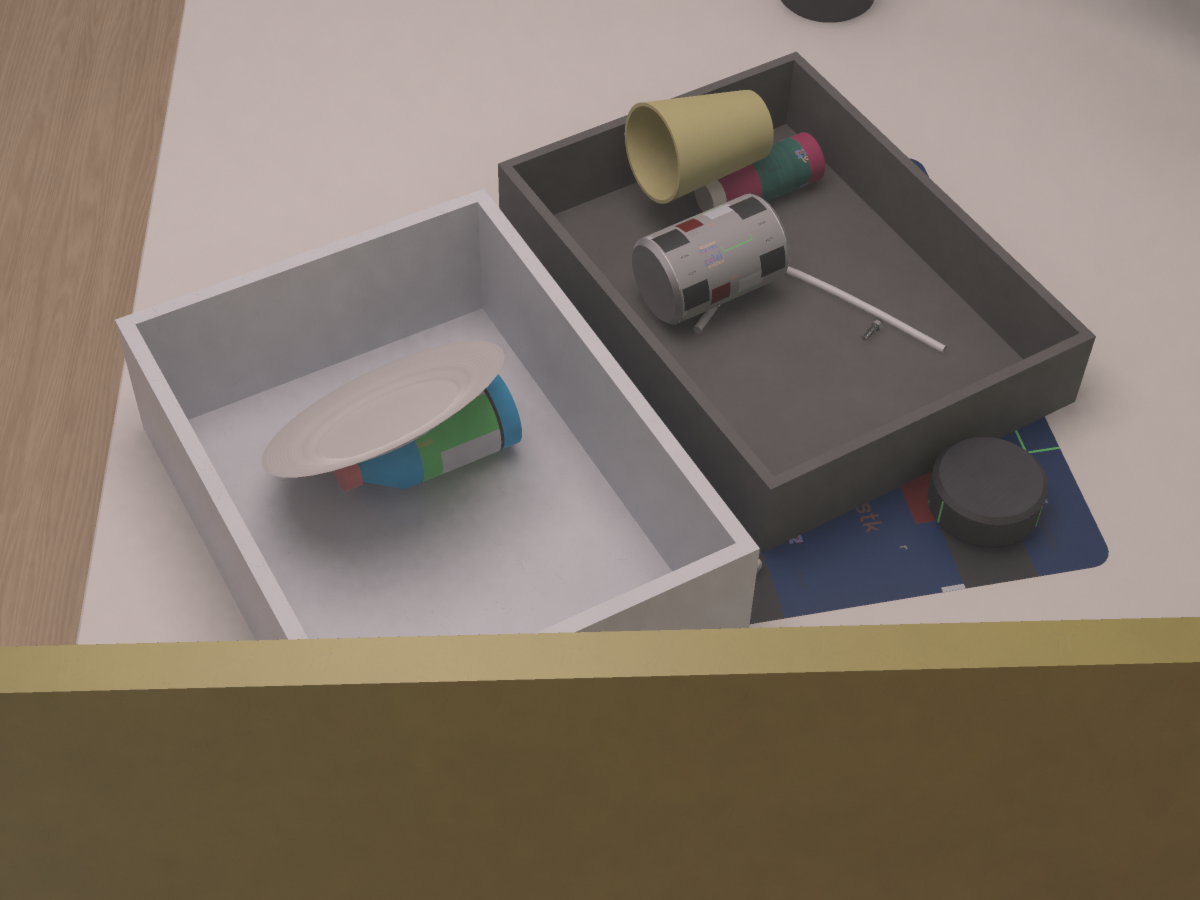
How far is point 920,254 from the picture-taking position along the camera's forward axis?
156.5 centimetres

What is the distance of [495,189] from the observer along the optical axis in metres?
1.618

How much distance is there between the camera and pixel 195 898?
2.575ft

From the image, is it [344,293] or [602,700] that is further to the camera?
[344,293]

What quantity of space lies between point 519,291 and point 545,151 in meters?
0.173

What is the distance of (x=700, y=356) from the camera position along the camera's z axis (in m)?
1.489

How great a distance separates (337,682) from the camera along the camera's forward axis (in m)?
0.665

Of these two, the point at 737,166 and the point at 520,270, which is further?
the point at 737,166

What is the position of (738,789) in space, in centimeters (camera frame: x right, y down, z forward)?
(5.5, 13.5, 73.4)

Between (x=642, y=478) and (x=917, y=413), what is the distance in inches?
8.23

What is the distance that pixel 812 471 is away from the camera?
132.2cm

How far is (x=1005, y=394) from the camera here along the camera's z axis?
4.584ft

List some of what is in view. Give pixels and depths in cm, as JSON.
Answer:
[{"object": "plate", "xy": [383, 409], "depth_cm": 136.3}]

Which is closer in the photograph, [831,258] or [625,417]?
[625,417]

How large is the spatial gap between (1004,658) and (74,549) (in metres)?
1.672

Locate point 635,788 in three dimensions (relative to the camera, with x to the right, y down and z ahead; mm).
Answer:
(14, 134, 730)

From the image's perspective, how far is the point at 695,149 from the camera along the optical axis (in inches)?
58.84

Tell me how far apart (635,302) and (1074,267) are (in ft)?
1.234
